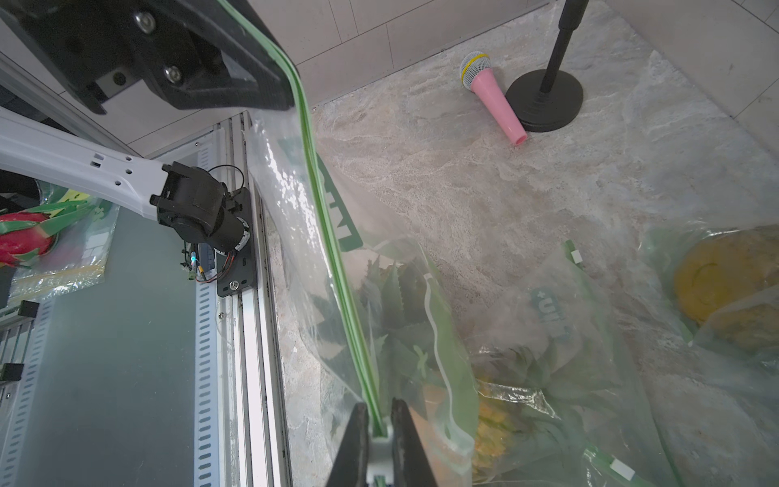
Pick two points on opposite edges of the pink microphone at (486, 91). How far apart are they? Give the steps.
Real span ≈ 16.6 cm
Endpoints: (467, 54), (512, 143)
Apparent span = √((512 − 467)² + (143 − 54)²) = 100 px
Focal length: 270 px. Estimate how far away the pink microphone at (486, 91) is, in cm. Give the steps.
Depth = focal length × real span / apparent span = 270 × 16.6 / 100 = 44.8 cm
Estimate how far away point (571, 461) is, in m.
0.296
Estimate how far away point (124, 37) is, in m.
0.132
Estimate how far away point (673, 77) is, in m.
0.419
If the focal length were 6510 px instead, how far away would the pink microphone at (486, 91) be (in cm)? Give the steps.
Depth = focal length × real span / apparent span = 6510 × 16.6 / 100 = 1080.7 cm
